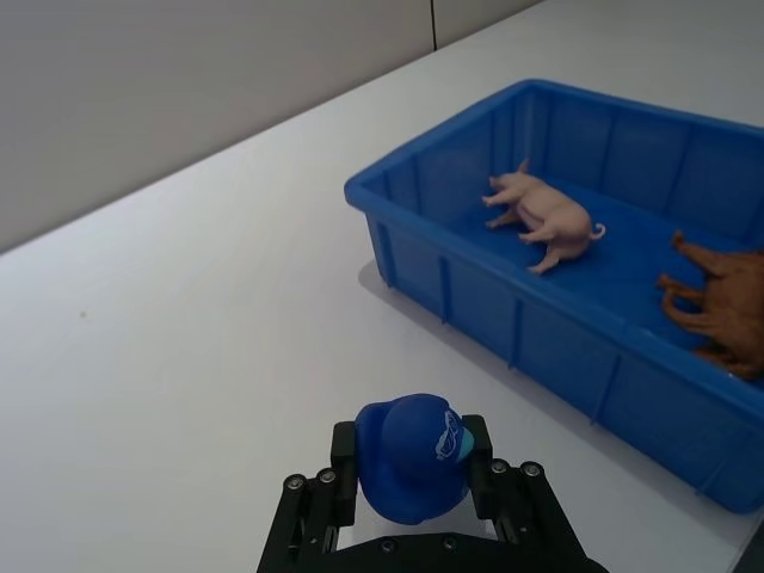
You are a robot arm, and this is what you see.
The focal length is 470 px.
[request] Compared to 80 mm, is the blue doll wider?
[reply] No.
[request] How much distance separates the camera from the blue doll? Reply in plain English.
[reply] Around 151 mm.
